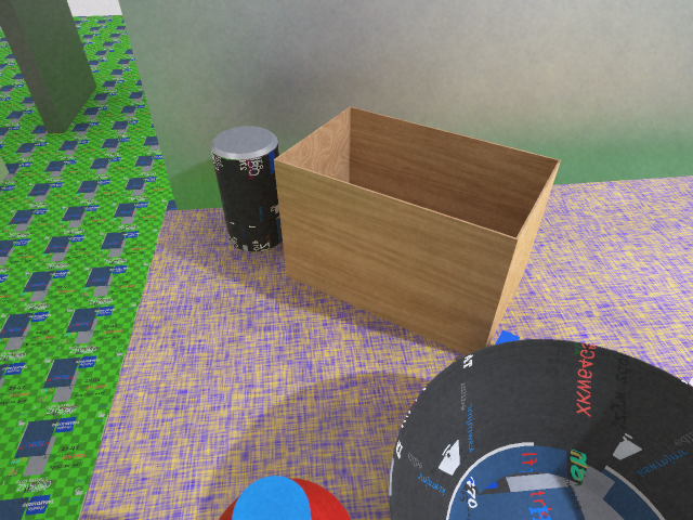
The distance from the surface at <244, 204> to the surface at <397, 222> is 18.0 cm.
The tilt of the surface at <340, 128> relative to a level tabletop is 90 degrees.
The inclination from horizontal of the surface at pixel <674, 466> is 58 degrees.
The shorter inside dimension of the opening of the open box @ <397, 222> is 12.5 cm.
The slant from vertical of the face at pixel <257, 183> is 0 degrees.
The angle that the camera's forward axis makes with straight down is 49 degrees.
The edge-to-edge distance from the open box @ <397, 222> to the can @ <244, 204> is 3.5 cm.
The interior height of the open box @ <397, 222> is 13.6 cm.
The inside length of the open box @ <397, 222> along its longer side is 20.8 cm.
